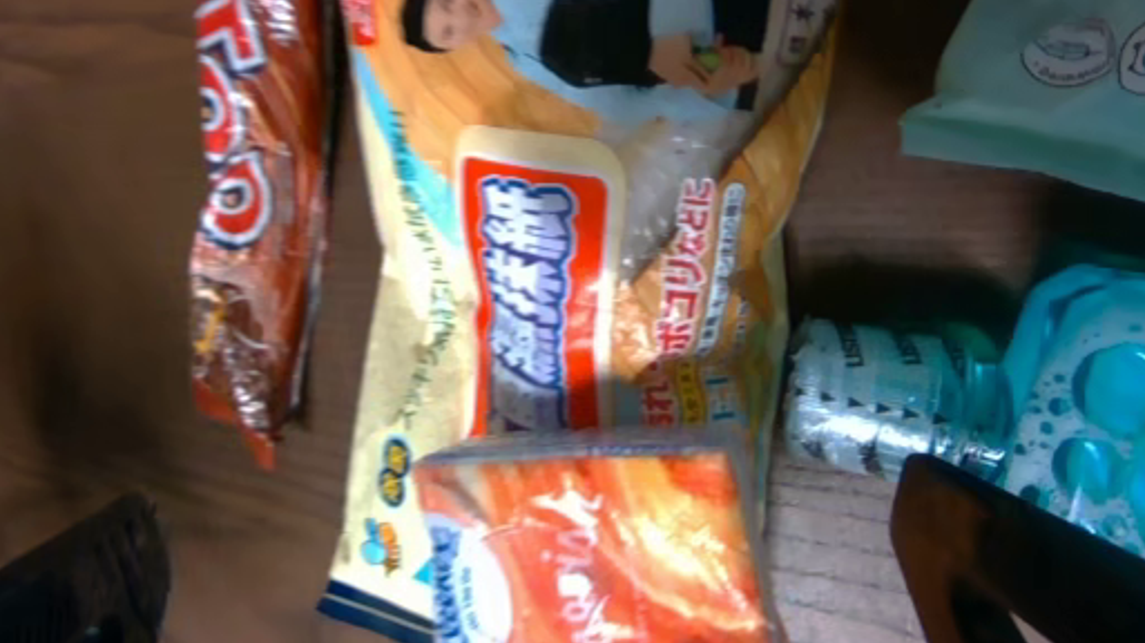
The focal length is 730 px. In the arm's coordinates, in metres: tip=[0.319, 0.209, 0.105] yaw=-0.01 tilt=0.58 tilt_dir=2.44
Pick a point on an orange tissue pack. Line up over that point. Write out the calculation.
Orange tissue pack: at (594, 568)
Going straight down, the gripper lands at: (632, 430)
Error right in the image ≈ -0.006 m
Error up in the image ≈ -0.027 m
Image right, in the arm's axes = (cos(yaw), sin(yaw)) = (cos(-0.01), sin(-0.01)) = (1.000, -0.010)
Image up, in the arm's axes = (-sin(yaw), cos(yaw)) = (0.010, 1.000)
Move = error right · image right + error up · image up = -0.006 · (1.000, -0.010) + (-0.027) · (0.010, 1.000) = (-0.006, -0.027) m
Target = tip + move = (0.319, 0.209) + (-0.006, -0.027) = (0.313, 0.182) m
Distance to move = √((-0.006)² + (-0.027)²) = 0.028 m
Lined up before moving (within 0.02 m)? 0.028 ≥ 0.02, so no
